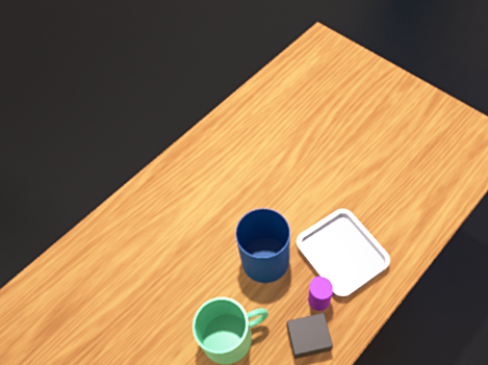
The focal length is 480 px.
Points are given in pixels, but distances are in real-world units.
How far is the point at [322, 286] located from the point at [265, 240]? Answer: About 16.1 centimeters.
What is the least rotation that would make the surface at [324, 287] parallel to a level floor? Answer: About 0°.
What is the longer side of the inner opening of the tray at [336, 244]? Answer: About 12.6 centimeters.
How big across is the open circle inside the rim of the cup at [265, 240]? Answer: About 8.8 centimeters.
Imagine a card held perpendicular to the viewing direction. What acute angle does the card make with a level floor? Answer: About 32°.
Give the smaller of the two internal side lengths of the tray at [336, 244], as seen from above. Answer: About 10.9 centimeters.
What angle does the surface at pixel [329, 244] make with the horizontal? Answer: About 0°.
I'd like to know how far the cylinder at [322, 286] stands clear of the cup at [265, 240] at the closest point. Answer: About 5.8 centimeters.
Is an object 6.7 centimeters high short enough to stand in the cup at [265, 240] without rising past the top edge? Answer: Yes.
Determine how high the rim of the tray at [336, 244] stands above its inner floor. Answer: About 1.7 centimeters.
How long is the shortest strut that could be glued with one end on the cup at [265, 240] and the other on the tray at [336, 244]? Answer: About 1.8 centimeters.
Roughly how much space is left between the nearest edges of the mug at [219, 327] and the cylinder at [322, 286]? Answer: About 7.6 centimeters.
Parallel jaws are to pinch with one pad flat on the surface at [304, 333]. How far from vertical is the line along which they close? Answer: About 0°.
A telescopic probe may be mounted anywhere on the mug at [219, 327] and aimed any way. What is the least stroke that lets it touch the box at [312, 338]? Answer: About 3.2 centimeters.
